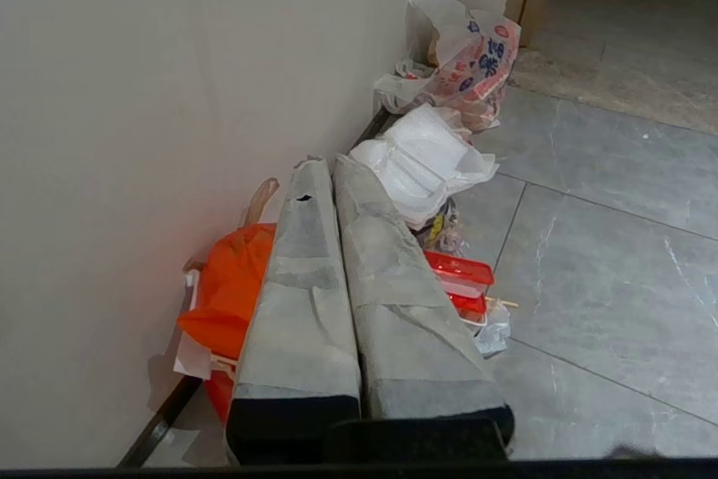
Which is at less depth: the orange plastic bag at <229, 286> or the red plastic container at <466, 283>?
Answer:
the orange plastic bag
